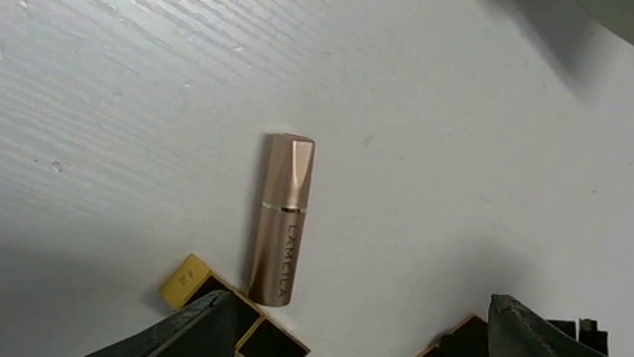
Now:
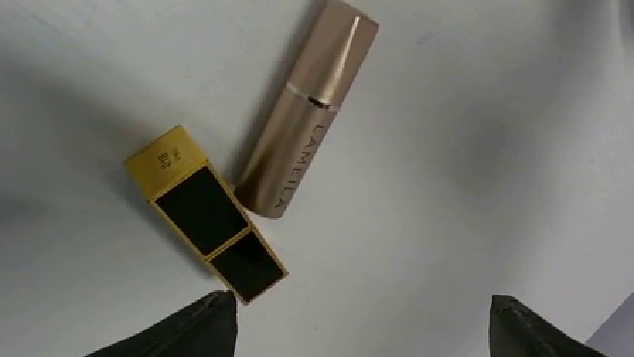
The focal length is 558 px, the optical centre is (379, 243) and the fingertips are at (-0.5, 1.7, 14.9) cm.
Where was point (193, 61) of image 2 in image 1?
[188, 206]
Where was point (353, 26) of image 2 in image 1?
[293, 147]
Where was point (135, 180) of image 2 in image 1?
[166, 300]
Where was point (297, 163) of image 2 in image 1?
[285, 258]
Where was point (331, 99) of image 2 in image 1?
[298, 204]
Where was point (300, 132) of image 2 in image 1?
[281, 235]
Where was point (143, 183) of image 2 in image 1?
[172, 300]
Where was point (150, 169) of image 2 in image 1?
[175, 289]
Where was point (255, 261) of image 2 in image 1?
[278, 346]
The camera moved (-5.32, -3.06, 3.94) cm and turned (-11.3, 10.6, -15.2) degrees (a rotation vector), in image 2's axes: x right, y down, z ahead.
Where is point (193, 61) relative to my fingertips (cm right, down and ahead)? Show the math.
Match in image 1: (188, 206)
Lens distortion: small
With the camera's turn undone = (188, 206) rotated by (11.3, -10.6, 15.2) degrees = (87, 14)
Shift in x = 87 - 193 = -106 px
Pixels from centre = 87 - 379 = -292 px
Depth = (focal length * move right - pixels from centre * move ahead) / shift = (558 * (-5.32) - (-292) * 3.94) / (-106) = (-2968.56 - (-1150.48)) / (-106) = -1818.08 / (-106) = 17.2 cm
Right of the camera = (x - centre x) * depth / focal length = (193 - 379) * 17.2 / 558 = -5.7 cm
Down from the camera = (y - centre y) * depth / focal length = (61 - 243) * 17.2 / 558 = -5.6 cm
From the fingertips = (right, down, depth) - fingertips = (-5.7, -5.6, 17.2) - (-0.5, 1.7, 14.9) = (-5.2, -7.3, 2.3) cm
Is that point where the fingertips would close? no
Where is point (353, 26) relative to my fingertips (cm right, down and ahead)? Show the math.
Match in image 1: (293, 147)
Lens distortion: small
With the camera's turn undone = (293, 147) rotated by (11.3, -10.6, 15.2) degrees = (223, -14)
Shift in x = 223 - 353 = -130 px
Pixels from centre = 223 - 379 = -156 px
Depth = (focal length * move right - pixels from centre * move ahead) / shift = (558 * (-5.32) - (-156) * 3.94) / (-130) = (-2968.56 - (-614.64)) / (-130) = -2353.92 / (-130) = 18.1 cm
Right of the camera = (x - centre x) * depth / focal length = (353 - 379) * 18.1 / 558 = -0.8 cm
Down from the camera = (y - centre y) * depth / focal length = (26 - 243) * 18.1 / 558 = -7.0 cm
From the fingertips = (right, down, depth) - fingertips = (-0.8, -7.0, 18.1) - (-0.5, 1.7, 14.9) = (-0.3, -8.7, 3.2) cm
Is that point where the fingertips would close? no
